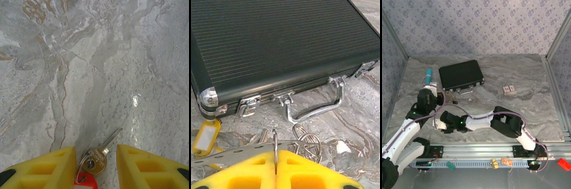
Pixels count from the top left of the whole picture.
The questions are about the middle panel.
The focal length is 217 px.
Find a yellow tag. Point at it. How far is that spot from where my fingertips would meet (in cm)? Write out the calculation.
Where the fingertips would meet: pixel (274, 163), depth ≈ 9.3 cm
Yellow tag: pixel (205, 136), depth ≈ 25.0 cm
Ahead = object depth - fingertip depth = 25.0 - 9.3 = 15.7 cm
Right of the fingertips ≈ -7.8 cm
Down from the fingertips ≈ 2.8 cm
Straight-line distance = sqrt(ahead^2 + right^2 + down^2) = sqrt(15.7^2 + (-7.8)^2 + 2.8^2) = 17.8 cm
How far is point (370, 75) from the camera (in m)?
0.385
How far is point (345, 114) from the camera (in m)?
0.325
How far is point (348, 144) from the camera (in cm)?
30.0
